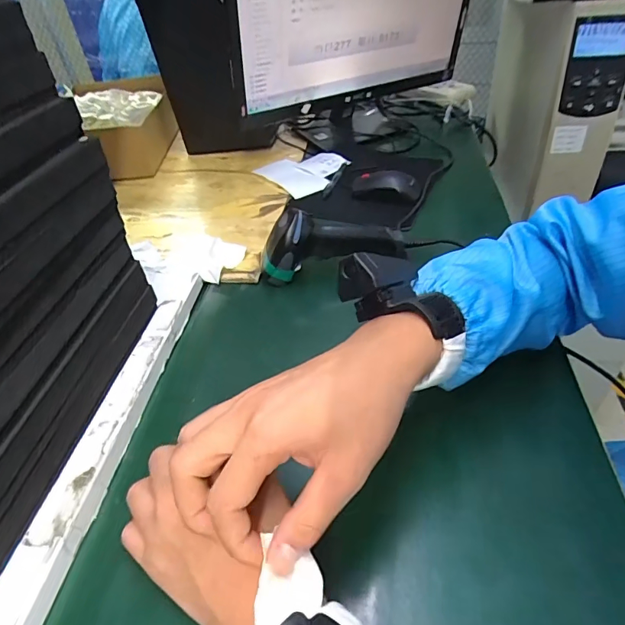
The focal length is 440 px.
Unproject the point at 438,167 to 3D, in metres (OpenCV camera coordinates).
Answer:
(0.222, -0.255, 0.760)

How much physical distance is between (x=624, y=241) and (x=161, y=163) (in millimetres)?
788

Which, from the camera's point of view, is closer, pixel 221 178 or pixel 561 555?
pixel 561 555

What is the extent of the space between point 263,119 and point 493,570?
74.6cm

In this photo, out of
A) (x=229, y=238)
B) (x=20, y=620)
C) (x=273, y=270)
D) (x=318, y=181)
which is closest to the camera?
(x=20, y=620)

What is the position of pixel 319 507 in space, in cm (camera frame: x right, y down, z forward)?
(0.4, 10.2, 23.4)

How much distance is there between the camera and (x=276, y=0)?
679 millimetres

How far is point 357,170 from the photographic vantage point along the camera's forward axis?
769 mm

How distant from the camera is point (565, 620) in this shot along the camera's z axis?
0.265 metres

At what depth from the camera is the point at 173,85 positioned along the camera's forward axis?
2.559 ft

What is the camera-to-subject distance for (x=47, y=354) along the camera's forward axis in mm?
327

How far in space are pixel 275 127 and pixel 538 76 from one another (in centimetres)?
45.9

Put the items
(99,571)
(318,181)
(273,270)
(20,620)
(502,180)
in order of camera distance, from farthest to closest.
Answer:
(502,180)
(318,181)
(273,270)
(99,571)
(20,620)

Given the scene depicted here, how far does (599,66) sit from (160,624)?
31.29 inches

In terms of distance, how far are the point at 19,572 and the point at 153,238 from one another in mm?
436

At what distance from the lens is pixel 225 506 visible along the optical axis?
0.229 m

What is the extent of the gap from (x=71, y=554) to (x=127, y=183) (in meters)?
0.646

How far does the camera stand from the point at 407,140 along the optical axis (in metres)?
0.839

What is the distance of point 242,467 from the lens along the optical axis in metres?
0.228

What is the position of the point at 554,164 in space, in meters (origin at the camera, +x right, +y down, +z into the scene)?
(0.375, -0.229, 0.665)

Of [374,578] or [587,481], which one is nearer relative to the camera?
[374,578]

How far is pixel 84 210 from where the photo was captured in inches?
14.28

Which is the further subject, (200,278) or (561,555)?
(200,278)
